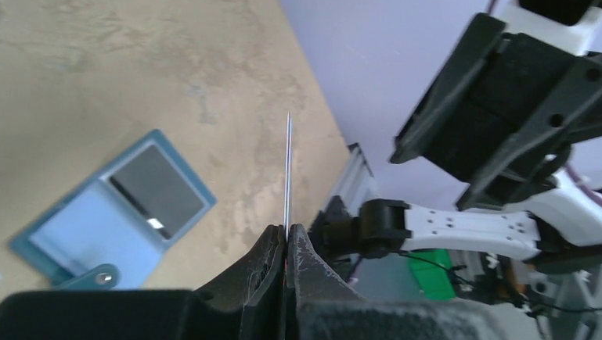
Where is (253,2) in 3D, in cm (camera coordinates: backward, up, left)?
(-60.6, 30.0, 8.5)

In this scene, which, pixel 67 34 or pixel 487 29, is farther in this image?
pixel 67 34

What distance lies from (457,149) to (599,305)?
2.083 ft

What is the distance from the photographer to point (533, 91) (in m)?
0.212

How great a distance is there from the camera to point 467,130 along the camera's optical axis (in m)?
0.233

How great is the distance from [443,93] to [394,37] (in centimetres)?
51.1

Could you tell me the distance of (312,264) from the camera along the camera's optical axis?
0.094 m

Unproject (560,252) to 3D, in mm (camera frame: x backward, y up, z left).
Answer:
(-468, -118, -369)

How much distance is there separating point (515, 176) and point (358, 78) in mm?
554

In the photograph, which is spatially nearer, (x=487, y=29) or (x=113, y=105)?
(x=487, y=29)

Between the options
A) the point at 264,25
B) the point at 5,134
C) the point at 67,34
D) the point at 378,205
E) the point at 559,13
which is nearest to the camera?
the point at 559,13

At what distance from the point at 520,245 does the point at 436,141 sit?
0.348 metres

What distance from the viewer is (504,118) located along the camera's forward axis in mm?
221

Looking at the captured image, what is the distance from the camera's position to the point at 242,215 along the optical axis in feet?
1.498

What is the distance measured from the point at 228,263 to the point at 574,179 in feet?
1.420

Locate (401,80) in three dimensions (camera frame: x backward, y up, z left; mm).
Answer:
(-694, 184, -209)

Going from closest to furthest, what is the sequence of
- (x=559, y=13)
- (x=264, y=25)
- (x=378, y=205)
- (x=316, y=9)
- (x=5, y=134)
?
(x=559, y=13) < (x=5, y=134) < (x=378, y=205) < (x=264, y=25) < (x=316, y=9)

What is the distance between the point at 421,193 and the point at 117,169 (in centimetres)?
68.8

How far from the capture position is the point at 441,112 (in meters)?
0.202

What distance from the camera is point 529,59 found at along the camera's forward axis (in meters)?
0.211

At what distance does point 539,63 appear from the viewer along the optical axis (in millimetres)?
209

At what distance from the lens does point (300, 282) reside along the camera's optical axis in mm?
81

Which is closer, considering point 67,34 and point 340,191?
point 67,34
